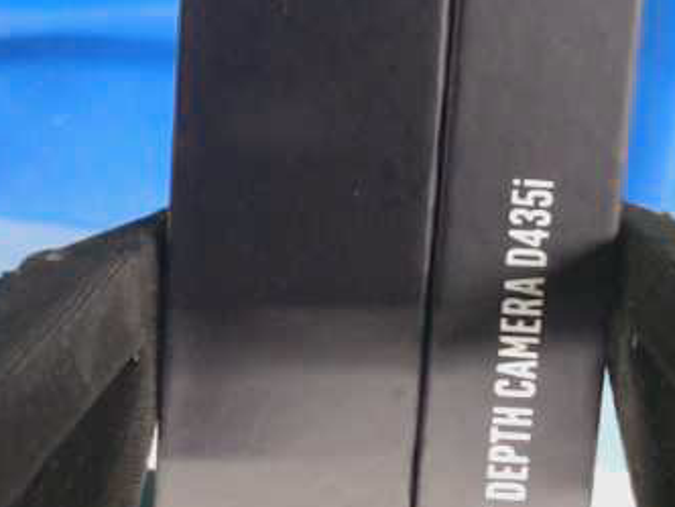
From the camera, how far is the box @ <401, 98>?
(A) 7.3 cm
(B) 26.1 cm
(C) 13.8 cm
(C)
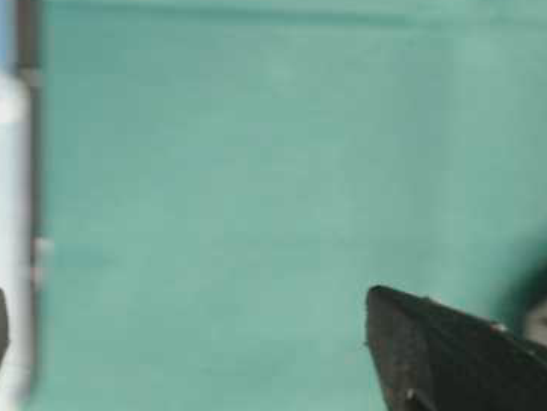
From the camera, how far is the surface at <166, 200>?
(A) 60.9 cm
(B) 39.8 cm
(B)
